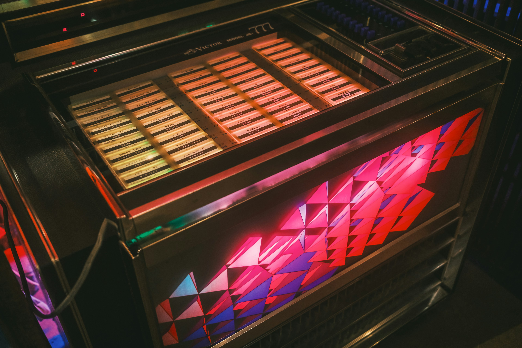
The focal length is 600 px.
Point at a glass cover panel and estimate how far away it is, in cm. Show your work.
Pixel: (209, 104)
Endpoints: (88, 139), (353, 70)
Apparent span = √((353 − 88)² + (139 − 70)²) = 274 px
True span ≈ 54.5 cm
Distance = focal length × true span / apparent span = 600 × 54.5 / 274 = 119.3 cm
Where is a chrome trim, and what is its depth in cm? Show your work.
Pixel: (263, 182)
Endpoints: (128, 237), (496, 60)
Apparent span = √((496 − 128)² + (237 − 60)²) = 408 px
True span ≈ 70.1 cm
Distance = focal length × true span / apparent span = 600 × 70.1 / 408 = 103.1 cm
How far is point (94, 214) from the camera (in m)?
1.065
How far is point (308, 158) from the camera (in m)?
1.088
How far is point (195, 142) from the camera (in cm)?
112.8
